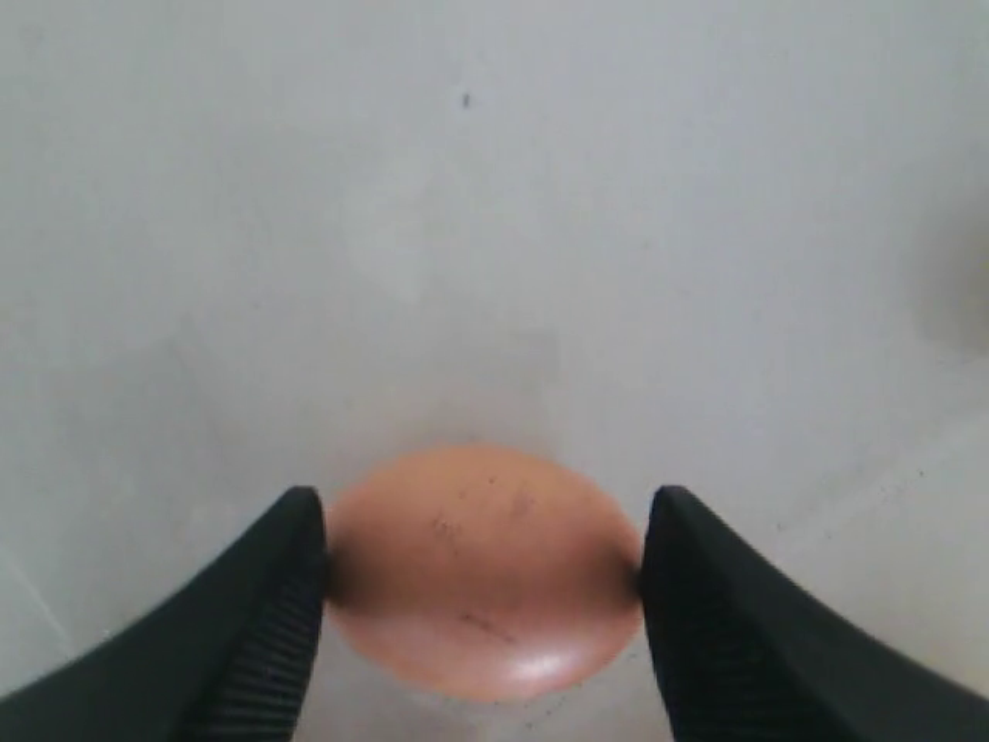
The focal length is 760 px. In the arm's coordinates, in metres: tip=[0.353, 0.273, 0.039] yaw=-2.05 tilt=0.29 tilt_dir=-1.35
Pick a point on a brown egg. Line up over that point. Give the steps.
Brown egg: pixel (482, 577)
Where the gripper would land: (488, 541)
Offset right in the image ≈ -0.003 m
Offset up in the image ≈ 0.000 m
Image right, in the arm's axes = (cos(yaw), sin(yaw)) = (cos(-2.05), sin(-2.05)) = (-0.461, -0.887)
Image up, in the arm's axes = (-sin(yaw), cos(yaw)) = (0.887, -0.461)
Move = offset right * image right + offset up * image up = -0.003 * (-0.461, -0.887) + 0.000 * (0.887, -0.461) = (0.001, 0.003) m
Goal = tip + move = (0.353, 0.273) + (0.001, 0.003) = (0.354, 0.276) m
Length of the move = sqrt(0.001^2 + 0.003^2) = 0.003 m
Already lined up (within 0.02 m)? 0.003 < 0.02, so yes
